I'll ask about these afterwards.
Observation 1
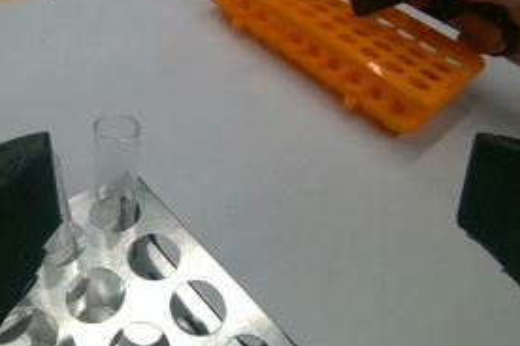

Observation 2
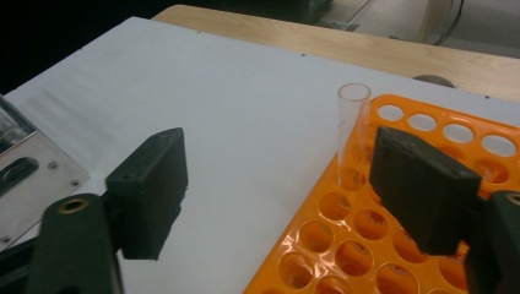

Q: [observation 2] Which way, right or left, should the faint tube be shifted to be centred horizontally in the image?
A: Left.
